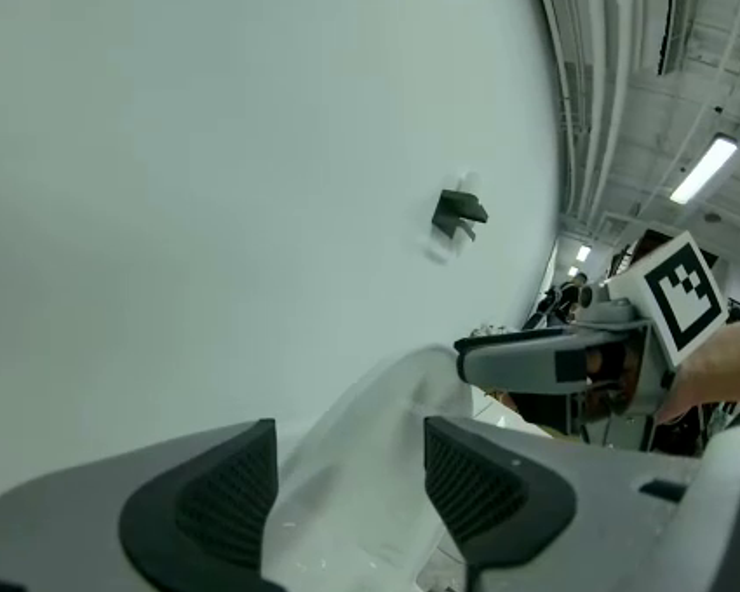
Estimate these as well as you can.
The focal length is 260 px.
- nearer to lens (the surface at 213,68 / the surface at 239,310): surface at 213,68
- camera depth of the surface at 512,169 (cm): 111.8
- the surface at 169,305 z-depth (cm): 28.9
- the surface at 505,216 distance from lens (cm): 123.4
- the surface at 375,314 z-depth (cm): 65.4
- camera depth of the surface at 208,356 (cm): 35.5
